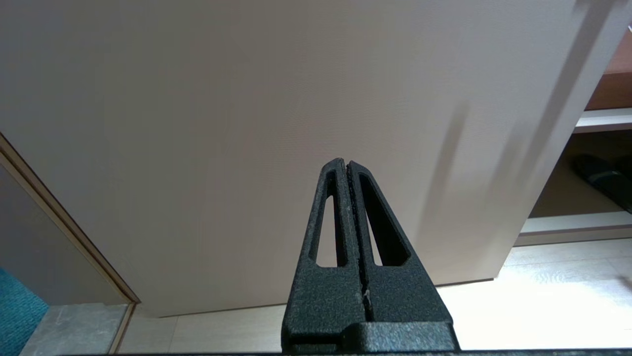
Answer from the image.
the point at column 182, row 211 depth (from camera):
60.4 centimeters.
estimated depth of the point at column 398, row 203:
64.2 centimeters.
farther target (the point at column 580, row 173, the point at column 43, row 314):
The point at column 580, row 173.
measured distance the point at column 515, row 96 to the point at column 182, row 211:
61.3 centimeters.
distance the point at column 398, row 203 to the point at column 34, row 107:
61.5 centimeters.
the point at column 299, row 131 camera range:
51.8 centimeters.
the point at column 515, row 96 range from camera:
51.4 centimeters.
